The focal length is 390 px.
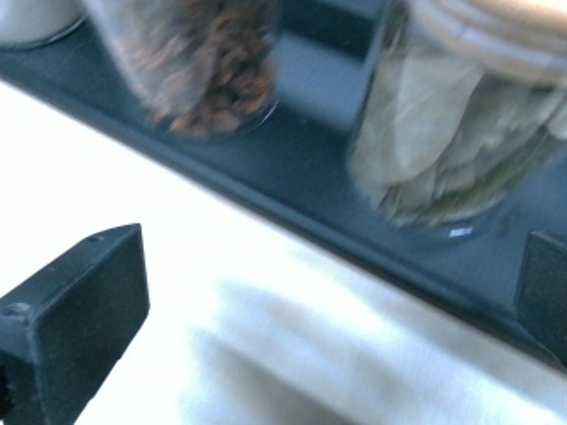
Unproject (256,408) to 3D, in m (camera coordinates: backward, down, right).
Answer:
(-0.119, 0.061, -0.008)

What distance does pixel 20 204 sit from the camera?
0.152m

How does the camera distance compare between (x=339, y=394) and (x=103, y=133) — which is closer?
(x=339, y=394)

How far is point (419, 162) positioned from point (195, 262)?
85 mm

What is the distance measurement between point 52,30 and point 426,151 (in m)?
0.176

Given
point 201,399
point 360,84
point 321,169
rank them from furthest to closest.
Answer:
point 360,84
point 321,169
point 201,399

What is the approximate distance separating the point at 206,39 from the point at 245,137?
0.042 metres

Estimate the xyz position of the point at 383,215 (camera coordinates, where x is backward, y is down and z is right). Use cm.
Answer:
(-13.8, 0.1, 3.6)

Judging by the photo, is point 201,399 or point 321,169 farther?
point 321,169

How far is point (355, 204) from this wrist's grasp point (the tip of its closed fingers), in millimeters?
34

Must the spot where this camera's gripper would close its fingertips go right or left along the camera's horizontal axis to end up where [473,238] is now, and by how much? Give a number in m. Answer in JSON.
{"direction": "right", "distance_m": 0.056}

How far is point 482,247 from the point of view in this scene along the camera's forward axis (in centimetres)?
13.4

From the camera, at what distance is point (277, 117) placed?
6.35 inches

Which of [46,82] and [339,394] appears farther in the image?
[46,82]

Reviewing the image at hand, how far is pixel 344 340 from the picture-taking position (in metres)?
0.129

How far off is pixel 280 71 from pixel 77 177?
0.323ft

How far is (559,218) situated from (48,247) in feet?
0.624

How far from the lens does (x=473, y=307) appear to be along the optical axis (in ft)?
0.406

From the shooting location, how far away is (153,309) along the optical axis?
134 millimetres

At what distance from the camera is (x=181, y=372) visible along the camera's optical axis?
0.124 meters

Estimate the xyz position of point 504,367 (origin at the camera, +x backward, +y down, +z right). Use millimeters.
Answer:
(-126, 52, 74)

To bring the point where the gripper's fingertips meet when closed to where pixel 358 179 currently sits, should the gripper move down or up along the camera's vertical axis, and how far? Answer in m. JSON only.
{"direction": "up", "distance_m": 0.021}

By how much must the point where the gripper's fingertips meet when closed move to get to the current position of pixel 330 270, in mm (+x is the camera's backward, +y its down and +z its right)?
(-30, 13, 5)

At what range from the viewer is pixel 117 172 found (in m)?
0.161

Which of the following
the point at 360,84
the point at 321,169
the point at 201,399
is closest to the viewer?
the point at 201,399

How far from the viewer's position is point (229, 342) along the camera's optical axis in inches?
5.07

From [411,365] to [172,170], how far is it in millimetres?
116
